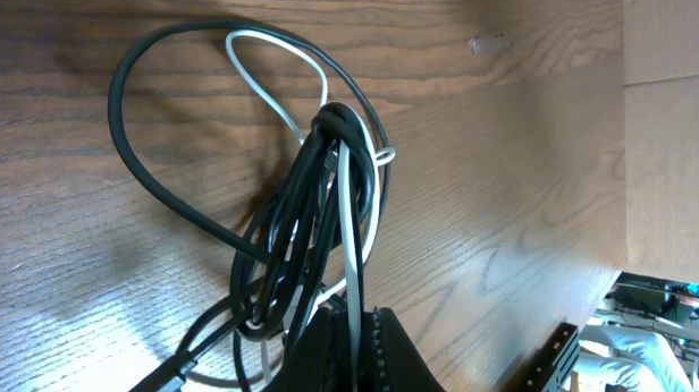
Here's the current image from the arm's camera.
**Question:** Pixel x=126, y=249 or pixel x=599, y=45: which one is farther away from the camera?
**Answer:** Pixel x=599, y=45

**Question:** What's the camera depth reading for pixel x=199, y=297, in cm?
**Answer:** 20.8 cm

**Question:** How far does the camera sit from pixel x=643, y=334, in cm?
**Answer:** 163.5 cm

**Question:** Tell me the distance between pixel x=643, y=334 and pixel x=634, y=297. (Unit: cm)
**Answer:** 89.8 cm

